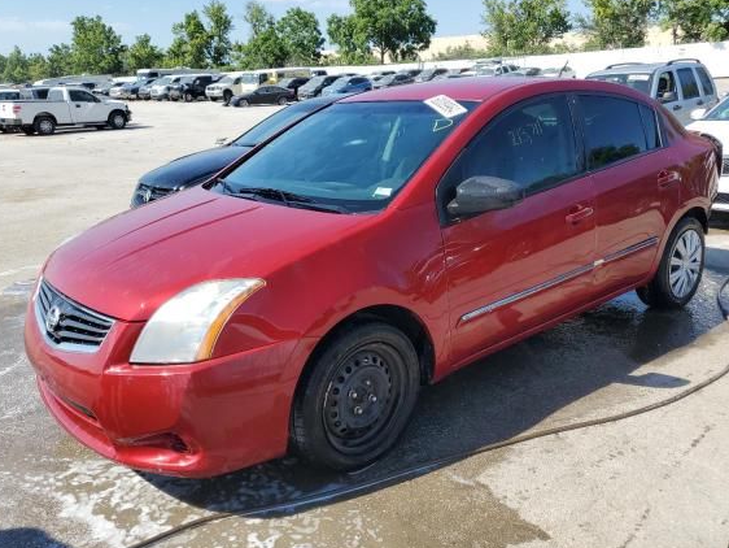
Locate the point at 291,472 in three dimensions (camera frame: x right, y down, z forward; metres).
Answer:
(-0.35, 0.94, 3.34)

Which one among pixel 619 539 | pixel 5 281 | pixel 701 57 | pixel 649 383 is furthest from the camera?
pixel 701 57

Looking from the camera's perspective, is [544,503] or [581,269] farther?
[581,269]

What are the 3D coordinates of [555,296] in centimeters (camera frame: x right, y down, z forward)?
(111, 13, 406)

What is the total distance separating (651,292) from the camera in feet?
16.9

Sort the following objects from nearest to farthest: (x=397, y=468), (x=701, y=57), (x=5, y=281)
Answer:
(x=397, y=468)
(x=5, y=281)
(x=701, y=57)

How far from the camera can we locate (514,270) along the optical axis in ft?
12.2

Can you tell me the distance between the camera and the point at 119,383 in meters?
2.74

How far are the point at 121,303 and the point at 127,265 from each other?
297 millimetres

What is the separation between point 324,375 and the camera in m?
3.02

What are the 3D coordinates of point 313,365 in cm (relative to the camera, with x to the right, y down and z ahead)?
(-22, 39, 301)

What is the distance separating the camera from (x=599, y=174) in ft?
14.0

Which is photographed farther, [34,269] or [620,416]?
[34,269]

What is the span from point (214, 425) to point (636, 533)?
174 centimetres

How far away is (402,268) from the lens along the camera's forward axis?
10.6 feet

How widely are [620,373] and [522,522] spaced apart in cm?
170

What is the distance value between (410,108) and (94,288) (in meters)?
2.01

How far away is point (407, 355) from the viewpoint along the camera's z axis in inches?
132

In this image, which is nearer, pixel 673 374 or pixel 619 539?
pixel 619 539

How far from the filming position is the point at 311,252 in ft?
9.86

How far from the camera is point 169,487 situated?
3257 millimetres

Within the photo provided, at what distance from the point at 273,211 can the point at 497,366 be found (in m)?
1.82

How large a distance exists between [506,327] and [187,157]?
585 centimetres
